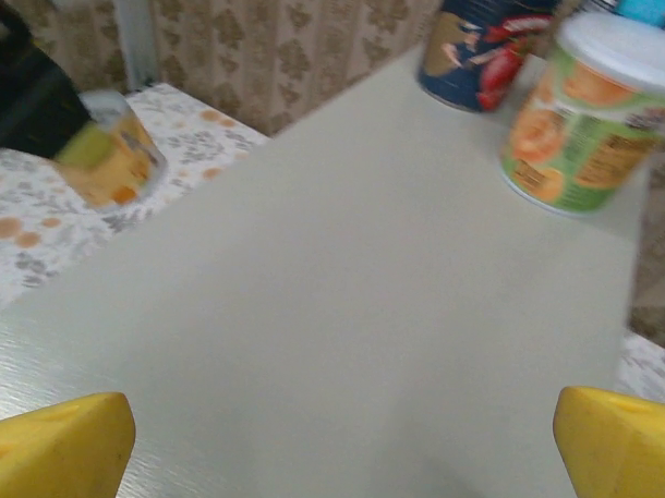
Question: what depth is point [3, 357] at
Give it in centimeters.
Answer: 14.1cm

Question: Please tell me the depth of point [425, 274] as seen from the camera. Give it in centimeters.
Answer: 20.0cm

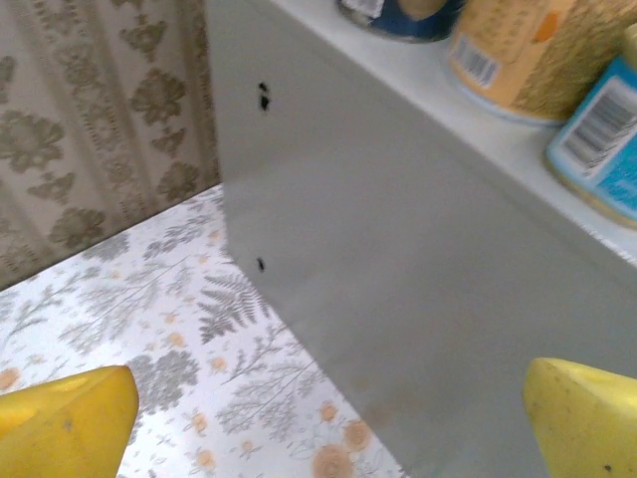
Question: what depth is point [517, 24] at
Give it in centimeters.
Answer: 15.0cm

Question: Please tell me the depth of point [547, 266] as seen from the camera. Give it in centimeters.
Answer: 15.9cm

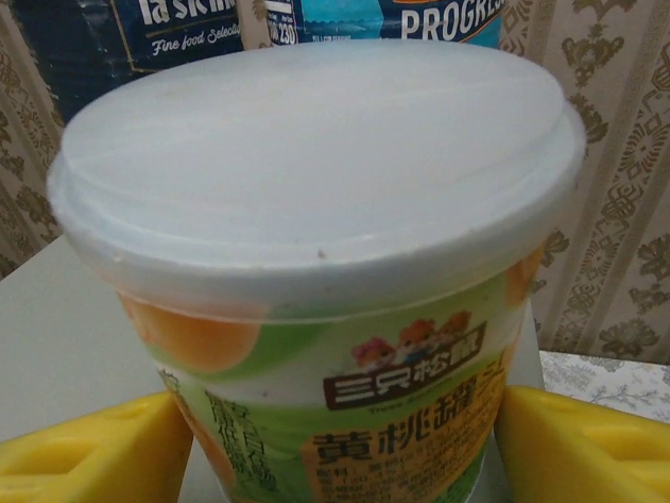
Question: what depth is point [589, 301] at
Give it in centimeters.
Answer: 51.0cm

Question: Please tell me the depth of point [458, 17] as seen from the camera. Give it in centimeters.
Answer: 11.7cm

